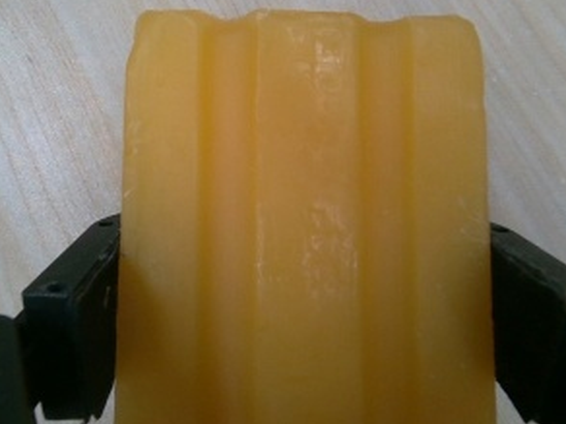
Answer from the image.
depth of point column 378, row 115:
8 cm
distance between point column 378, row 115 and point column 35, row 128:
9 cm
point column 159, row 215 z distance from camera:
8 cm
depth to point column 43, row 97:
11 cm
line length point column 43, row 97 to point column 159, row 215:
6 cm
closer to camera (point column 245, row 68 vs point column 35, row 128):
point column 245, row 68
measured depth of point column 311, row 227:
8 cm
